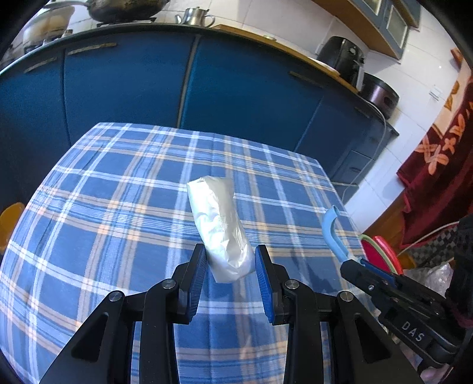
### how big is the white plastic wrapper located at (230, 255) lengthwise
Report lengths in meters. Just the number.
0.072

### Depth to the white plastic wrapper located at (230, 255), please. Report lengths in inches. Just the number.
4.4

